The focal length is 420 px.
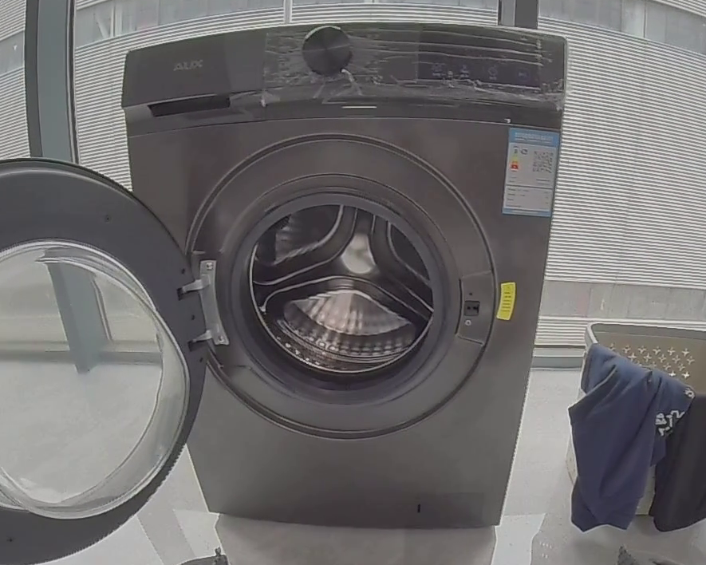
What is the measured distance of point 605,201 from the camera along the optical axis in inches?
48.13

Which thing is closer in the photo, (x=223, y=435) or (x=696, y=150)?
(x=223, y=435)

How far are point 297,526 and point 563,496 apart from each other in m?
0.577

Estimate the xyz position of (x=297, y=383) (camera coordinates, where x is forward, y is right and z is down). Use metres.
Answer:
(0.650, -0.091, 0.159)

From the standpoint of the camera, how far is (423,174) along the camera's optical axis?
52.6 cm

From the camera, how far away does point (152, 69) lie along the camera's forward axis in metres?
0.524

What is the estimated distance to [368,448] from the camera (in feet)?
2.143

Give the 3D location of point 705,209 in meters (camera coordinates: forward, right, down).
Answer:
(1.178, 1.248, -0.316)

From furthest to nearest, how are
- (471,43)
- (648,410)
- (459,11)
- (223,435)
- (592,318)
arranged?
1. (592,318)
2. (459,11)
3. (223,435)
4. (648,410)
5. (471,43)

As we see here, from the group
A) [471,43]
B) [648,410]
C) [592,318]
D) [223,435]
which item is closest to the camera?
[471,43]

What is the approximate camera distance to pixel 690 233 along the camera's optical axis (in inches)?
47.63

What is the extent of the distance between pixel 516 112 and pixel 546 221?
5.75 inches

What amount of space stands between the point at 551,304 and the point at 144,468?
4.317ft

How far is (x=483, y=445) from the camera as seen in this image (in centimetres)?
62.4

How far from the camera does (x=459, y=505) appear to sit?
2.195ft

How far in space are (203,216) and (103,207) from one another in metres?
0.156

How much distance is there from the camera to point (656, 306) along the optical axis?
1303mm

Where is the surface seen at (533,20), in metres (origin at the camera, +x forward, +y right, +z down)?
(0.981, 0.458, -0.732)

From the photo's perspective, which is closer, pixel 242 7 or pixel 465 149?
pixel 465 149

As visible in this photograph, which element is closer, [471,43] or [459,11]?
[471,43]

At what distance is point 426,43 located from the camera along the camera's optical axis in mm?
475

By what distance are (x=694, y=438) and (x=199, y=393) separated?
836mm

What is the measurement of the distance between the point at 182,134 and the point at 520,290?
1.672ft
